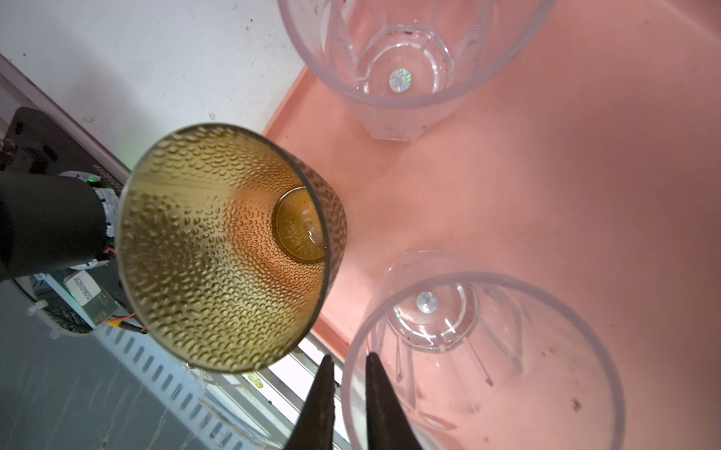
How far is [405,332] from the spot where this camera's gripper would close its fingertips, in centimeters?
8.8

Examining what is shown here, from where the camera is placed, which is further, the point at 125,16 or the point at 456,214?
the point at 125,16

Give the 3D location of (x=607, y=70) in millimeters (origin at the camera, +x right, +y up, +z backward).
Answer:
(145, 80, -140)

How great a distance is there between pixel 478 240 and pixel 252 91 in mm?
179

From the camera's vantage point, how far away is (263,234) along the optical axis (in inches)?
6.54

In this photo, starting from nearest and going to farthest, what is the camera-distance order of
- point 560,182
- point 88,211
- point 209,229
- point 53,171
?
point 209,229 < point 560,182 < point 88,211 < point 53,171

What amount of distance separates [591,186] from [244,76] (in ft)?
0.752

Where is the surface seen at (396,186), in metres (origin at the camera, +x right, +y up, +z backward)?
(0.033, 0.023, -0.164)

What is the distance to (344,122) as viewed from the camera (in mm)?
166

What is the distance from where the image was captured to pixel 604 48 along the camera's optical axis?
139 millimetres

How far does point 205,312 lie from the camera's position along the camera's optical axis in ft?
0.345

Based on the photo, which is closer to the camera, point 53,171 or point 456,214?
point 456,214

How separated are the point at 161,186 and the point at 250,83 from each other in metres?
0.115

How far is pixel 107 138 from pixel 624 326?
1.240 feet

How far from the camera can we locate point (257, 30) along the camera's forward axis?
0.572 feet

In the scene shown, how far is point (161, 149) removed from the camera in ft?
0.275

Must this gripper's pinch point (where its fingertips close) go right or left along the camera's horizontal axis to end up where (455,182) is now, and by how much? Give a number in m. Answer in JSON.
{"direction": "right", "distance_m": 0.069}

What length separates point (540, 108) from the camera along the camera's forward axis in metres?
0.147

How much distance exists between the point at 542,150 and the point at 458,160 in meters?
0.046

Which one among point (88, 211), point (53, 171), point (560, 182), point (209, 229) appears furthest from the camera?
point (53, 171)

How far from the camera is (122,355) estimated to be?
0.693 feet

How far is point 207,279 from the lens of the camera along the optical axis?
0.116 m

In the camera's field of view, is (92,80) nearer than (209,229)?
No

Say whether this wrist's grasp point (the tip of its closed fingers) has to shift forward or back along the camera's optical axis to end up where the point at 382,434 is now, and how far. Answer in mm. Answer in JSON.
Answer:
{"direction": "back", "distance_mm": 34}

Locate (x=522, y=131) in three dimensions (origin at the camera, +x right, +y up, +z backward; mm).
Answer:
(104, 52, -149)

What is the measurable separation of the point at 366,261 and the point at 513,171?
4.09 inches

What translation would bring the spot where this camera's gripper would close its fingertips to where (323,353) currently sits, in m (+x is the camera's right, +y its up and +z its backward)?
(-0.016, -0.038, -0.091)
